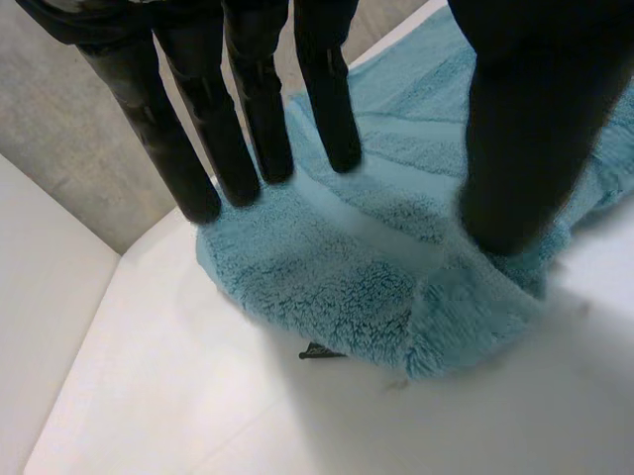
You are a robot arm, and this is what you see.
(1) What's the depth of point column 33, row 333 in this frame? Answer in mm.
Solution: Approx. 362 mm.
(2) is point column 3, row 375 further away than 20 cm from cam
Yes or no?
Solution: Yes.
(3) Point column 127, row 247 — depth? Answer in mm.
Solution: Approx. 652 mm.
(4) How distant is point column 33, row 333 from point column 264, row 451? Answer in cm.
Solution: Approx. 32 cm.
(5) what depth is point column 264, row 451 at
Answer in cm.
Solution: Approx. 16 cm.
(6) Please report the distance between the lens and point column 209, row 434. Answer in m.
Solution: Approx. 0.19 m.
